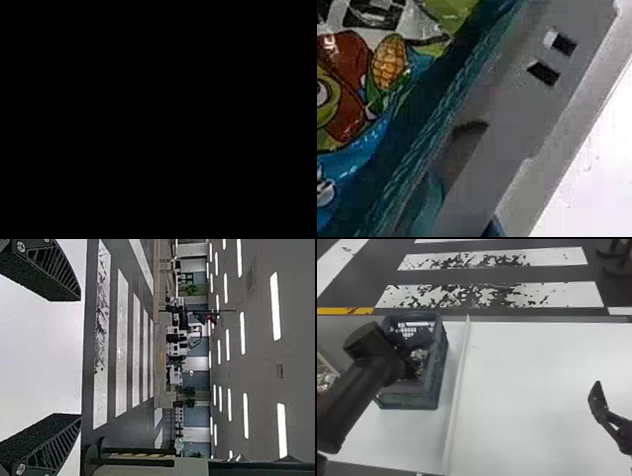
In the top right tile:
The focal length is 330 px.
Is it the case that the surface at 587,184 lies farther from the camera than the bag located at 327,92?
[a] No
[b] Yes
[b] Yes
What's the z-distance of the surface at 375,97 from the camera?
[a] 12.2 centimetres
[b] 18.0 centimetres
[b] 18.0 centimetres
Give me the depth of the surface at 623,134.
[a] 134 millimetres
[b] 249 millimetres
[b] 249 millimetres
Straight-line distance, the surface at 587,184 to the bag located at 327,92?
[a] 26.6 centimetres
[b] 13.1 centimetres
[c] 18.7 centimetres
[c] 18.7 centimetres
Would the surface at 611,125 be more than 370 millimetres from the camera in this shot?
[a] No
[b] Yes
[a] No
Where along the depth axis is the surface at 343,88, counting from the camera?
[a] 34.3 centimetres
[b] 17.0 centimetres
[b] 17.0 centimetres
